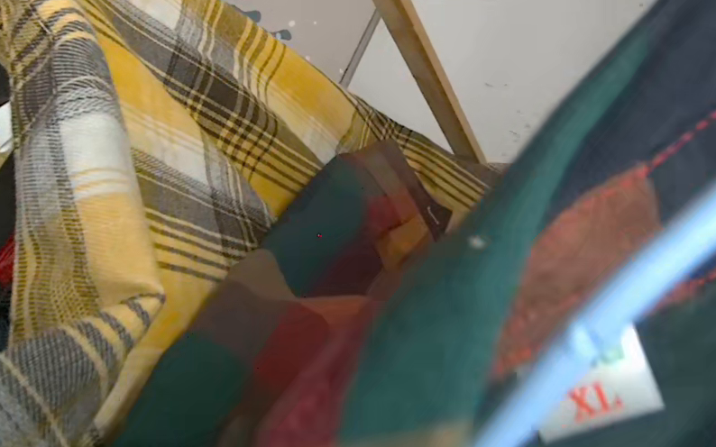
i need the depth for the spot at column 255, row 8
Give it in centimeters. 71.4 centimeters
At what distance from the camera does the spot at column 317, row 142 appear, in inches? 19.8 inches
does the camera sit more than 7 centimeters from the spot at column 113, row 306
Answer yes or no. Yes
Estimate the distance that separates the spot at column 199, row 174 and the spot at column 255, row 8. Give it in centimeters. 45.8 centimeters
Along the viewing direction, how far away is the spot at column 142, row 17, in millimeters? 351 millimeters
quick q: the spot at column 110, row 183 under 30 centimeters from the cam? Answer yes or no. Yes
